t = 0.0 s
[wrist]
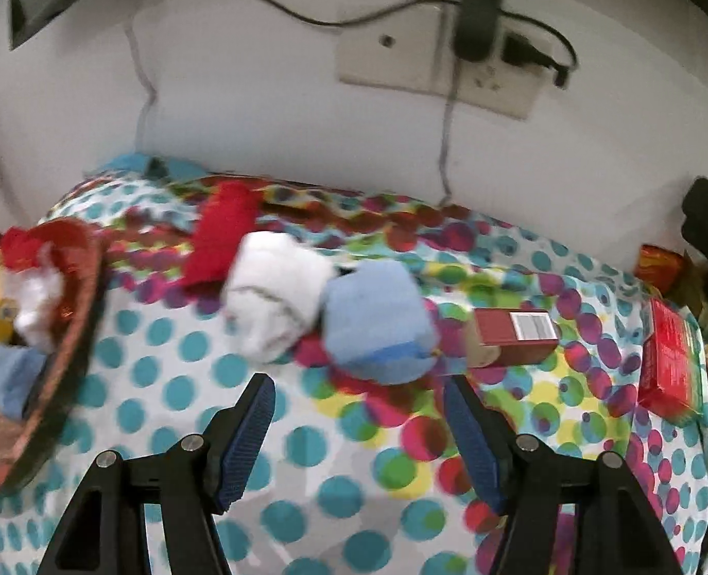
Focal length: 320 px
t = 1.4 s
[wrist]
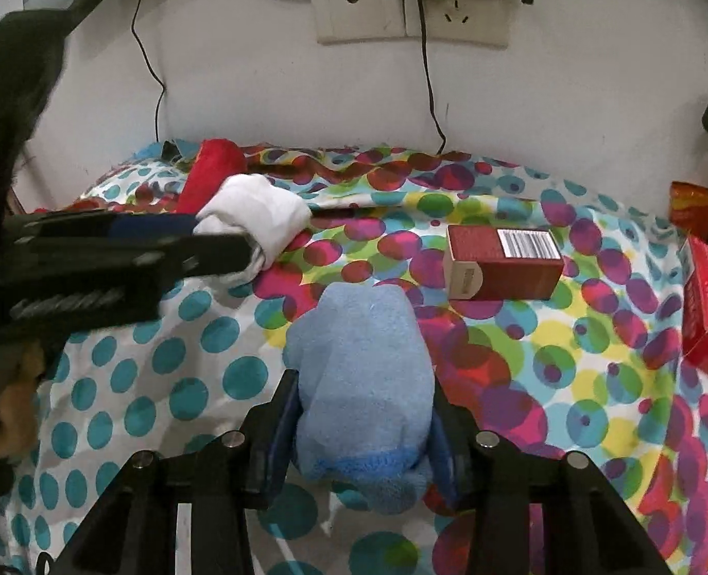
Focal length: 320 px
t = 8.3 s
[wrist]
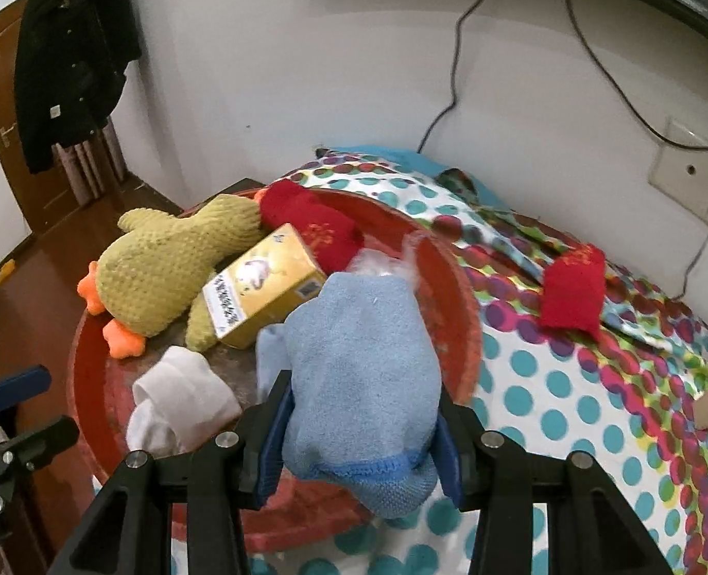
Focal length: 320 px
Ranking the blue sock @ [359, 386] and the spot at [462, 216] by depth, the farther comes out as the spot at [462, 216].
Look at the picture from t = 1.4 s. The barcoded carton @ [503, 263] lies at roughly 0.140 m from the camera.
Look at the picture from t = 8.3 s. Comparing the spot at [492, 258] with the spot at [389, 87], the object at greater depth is the spot at [389, 87].
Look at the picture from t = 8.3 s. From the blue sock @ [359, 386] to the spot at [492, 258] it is 0.253 m.
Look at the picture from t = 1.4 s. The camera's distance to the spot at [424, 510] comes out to 0.096 m.
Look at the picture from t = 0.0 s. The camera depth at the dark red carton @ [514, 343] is 0.173 m.
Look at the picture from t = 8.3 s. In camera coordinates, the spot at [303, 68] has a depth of 0.444 m.
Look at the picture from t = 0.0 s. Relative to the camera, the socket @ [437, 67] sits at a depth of 0.207 m.
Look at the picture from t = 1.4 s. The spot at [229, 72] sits 0.281 m from the camera.
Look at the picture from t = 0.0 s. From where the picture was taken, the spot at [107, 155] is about 0.379 m away.
